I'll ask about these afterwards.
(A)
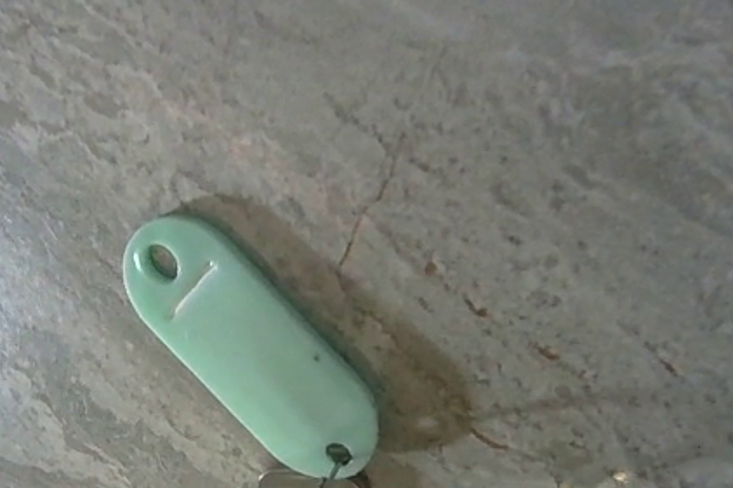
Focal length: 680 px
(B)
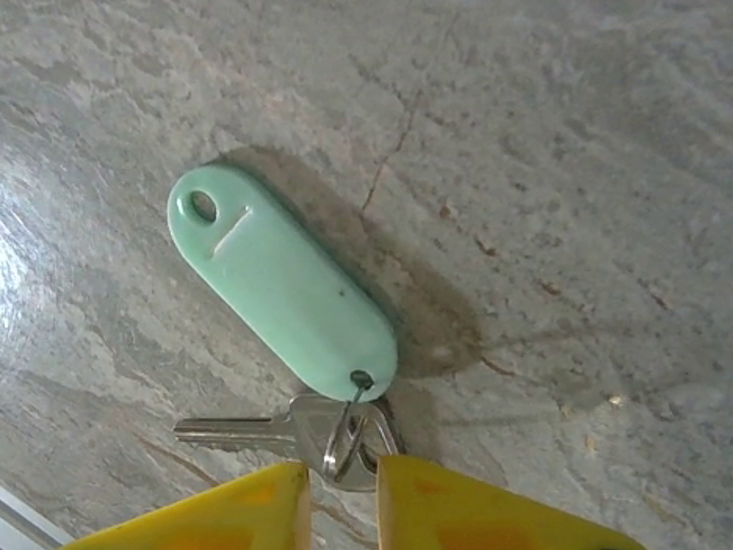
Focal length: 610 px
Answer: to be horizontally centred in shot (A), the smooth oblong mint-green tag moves right.
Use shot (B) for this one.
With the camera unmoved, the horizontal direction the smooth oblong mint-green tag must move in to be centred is right.
